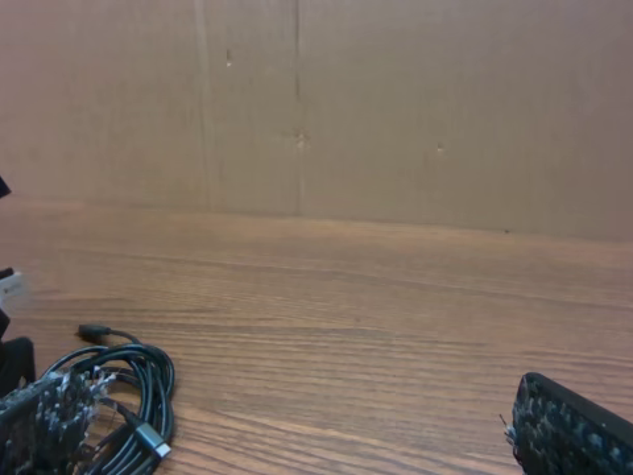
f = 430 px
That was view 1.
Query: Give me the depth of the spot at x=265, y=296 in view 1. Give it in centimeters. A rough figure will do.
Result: 46 cm
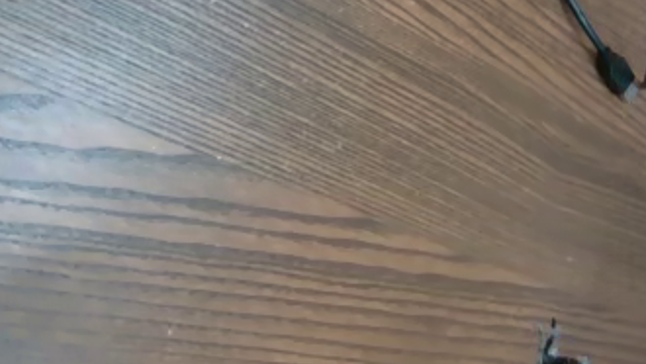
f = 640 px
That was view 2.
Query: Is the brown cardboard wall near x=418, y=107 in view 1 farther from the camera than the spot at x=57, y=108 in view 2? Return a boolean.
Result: true
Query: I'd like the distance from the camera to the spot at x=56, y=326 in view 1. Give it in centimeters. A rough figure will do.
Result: 41 cm
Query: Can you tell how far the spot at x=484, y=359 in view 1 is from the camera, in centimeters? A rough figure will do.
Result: 37 cm
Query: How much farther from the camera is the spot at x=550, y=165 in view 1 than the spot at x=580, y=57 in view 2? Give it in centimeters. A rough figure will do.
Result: 12 cm
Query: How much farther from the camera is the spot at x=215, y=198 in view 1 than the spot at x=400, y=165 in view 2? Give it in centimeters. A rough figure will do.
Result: 32 cm
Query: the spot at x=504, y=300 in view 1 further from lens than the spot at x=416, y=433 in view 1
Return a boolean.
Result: true
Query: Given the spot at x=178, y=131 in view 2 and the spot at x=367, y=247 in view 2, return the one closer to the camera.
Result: the spot at x=178, y=131 in view 2
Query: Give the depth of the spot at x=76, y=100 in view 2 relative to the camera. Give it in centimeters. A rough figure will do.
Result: 26 cm
